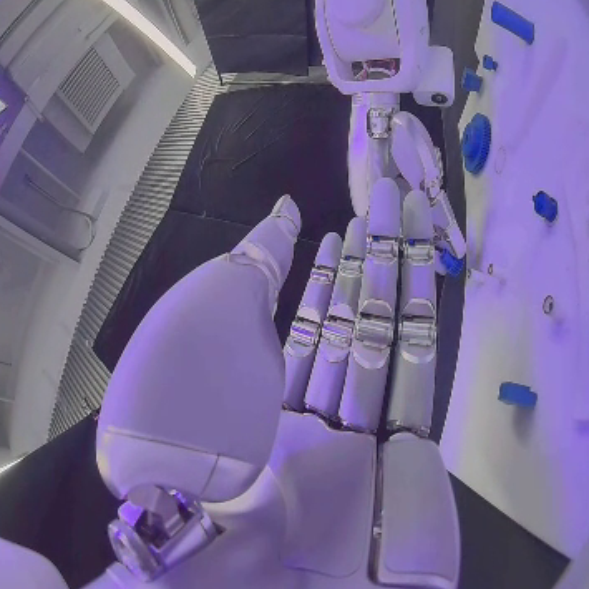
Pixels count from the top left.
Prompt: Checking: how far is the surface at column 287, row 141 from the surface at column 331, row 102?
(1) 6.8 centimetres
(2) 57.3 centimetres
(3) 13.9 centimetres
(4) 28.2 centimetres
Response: 4

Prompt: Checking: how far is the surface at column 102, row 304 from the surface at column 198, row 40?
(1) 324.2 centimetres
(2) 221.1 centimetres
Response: 2

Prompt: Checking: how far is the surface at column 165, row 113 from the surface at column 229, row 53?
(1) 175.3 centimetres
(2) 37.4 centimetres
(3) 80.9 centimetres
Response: 3

